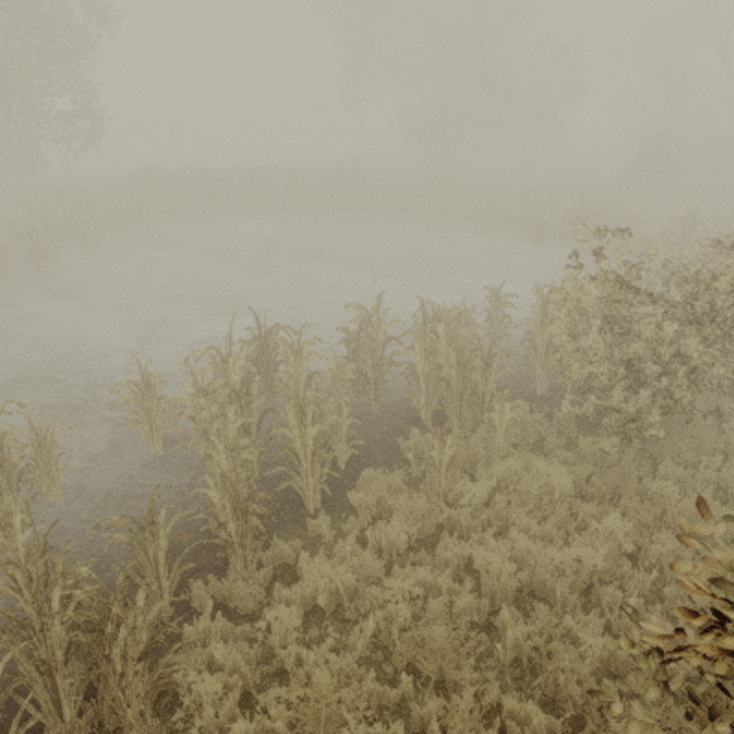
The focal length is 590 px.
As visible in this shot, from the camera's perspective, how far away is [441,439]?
7.82 meters

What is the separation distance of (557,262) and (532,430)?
11.1 meters

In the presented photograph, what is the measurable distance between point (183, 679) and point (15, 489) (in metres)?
3.46

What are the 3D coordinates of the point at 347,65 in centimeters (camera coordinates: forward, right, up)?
(3020, -102, 1624)

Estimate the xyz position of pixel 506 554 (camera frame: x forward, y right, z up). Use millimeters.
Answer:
(6811, 1585, -2066)

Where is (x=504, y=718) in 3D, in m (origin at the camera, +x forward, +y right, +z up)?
(5.51, 1.23, -3.05)

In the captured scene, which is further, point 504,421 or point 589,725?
point 504,421

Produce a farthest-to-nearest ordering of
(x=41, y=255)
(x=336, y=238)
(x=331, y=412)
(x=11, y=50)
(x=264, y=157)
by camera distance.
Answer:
(x=264, y=157) > (x=336, y=238) > (x=41, y=255) > (x=11, y=50) > (x=331, y=412)

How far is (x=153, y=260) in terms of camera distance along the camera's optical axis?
19343 millimetres

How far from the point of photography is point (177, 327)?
14.3 metres

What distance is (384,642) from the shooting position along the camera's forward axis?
20.7 feet

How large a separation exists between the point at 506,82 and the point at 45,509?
3003 centimetres

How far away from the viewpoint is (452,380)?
8757 millimetres

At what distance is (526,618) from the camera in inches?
242

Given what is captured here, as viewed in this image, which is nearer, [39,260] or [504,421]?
[504,421]

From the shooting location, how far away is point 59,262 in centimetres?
1898

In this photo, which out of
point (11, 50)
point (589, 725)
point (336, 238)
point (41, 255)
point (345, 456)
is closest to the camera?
point (589, 725)

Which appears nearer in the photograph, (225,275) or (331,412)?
(331,412)

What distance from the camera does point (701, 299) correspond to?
7.75 m

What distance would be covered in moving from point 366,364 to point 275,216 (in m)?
16.9

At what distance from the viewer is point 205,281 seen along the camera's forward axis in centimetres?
1741
